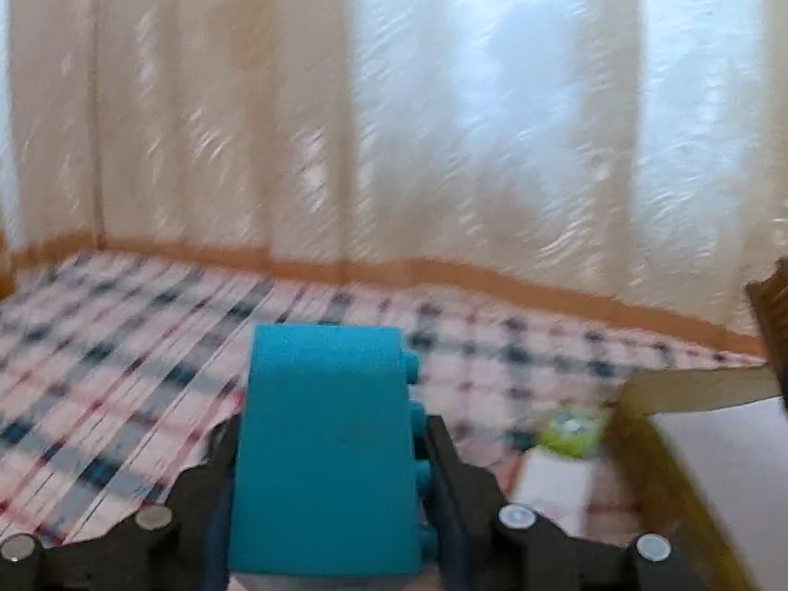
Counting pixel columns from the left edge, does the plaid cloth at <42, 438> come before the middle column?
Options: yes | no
yes
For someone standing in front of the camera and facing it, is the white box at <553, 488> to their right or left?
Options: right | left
left
